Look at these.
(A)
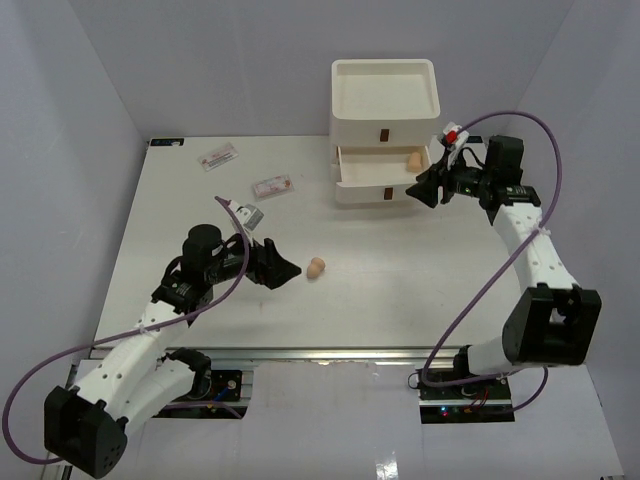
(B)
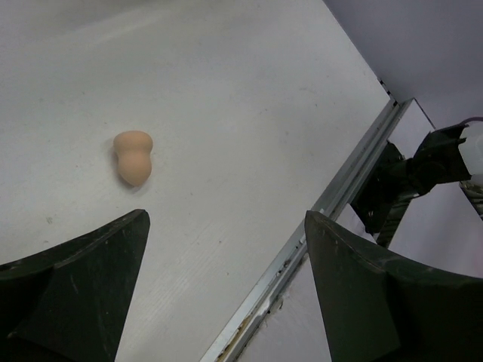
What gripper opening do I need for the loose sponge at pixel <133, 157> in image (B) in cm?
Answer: About 3.3 cm
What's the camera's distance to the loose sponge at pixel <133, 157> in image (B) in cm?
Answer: About 29.3 cm
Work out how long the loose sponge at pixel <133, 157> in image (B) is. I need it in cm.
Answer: About 5.6 cm
